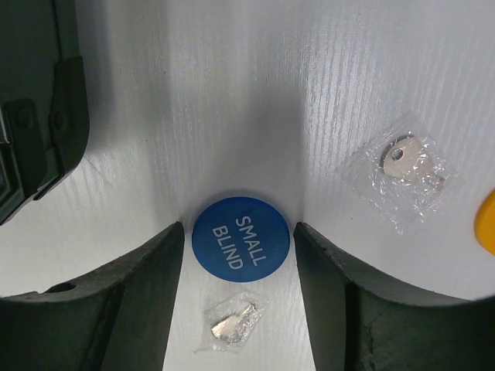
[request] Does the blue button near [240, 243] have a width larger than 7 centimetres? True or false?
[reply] false
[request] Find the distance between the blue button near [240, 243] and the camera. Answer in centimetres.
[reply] 14.6 centimetres
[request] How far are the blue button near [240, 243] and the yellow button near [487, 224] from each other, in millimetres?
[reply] 120 millimetres
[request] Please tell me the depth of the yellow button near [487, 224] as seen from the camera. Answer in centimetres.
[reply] 14.6 centimetres
